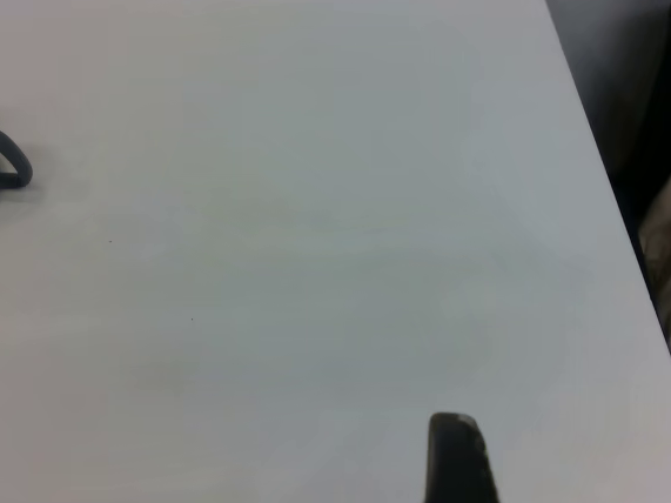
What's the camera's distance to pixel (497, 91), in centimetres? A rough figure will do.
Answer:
roughly 64 centimetres
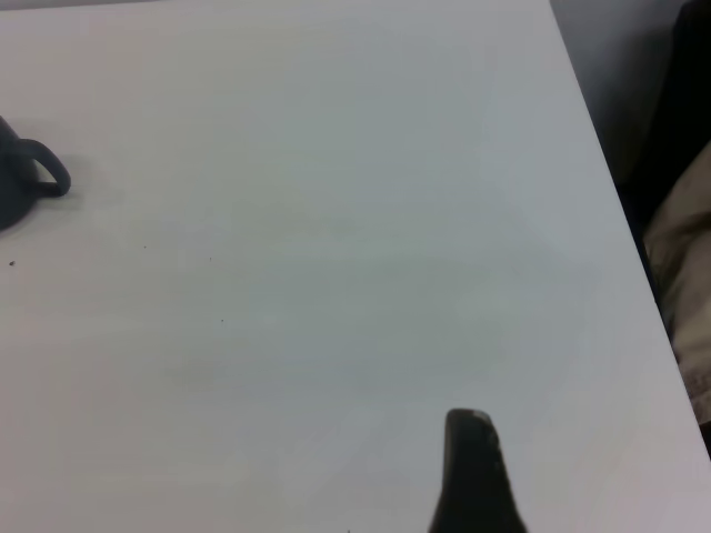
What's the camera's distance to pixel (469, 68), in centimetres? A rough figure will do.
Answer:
roughly 66 centimetres
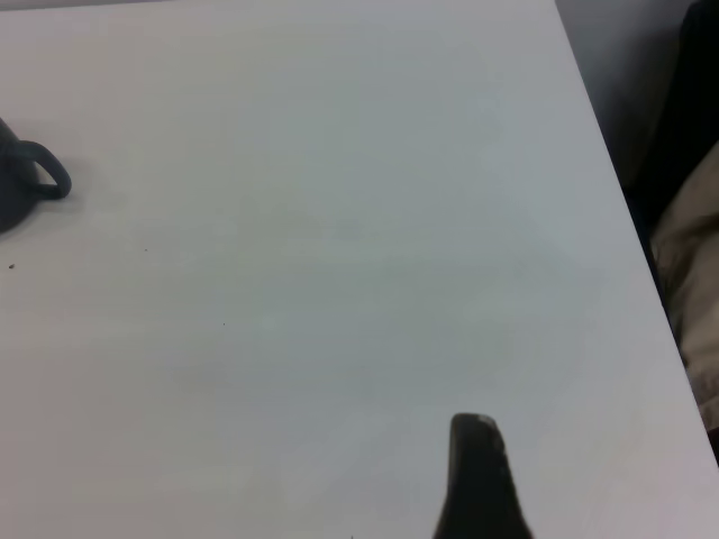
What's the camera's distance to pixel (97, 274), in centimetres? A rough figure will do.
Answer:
roughly 55 centimetres
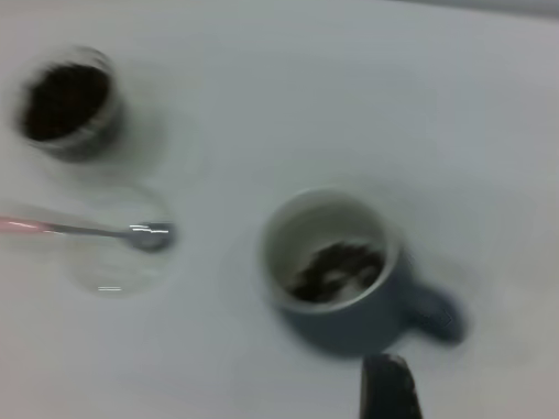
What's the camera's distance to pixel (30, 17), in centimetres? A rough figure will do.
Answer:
roughly 60 centimetres
